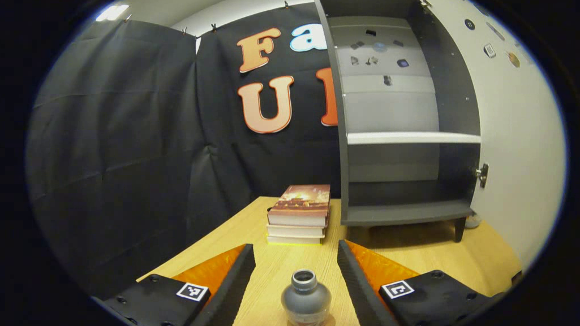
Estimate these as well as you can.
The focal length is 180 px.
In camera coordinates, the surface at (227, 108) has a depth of 36.5 inches.
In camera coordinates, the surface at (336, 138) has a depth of 29.9 inches.
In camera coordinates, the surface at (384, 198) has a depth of 17.5 inches.
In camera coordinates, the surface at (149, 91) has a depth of 24.0 inches.
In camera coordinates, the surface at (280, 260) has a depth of 17.2 inches.
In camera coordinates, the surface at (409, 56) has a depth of 18.2 inches.
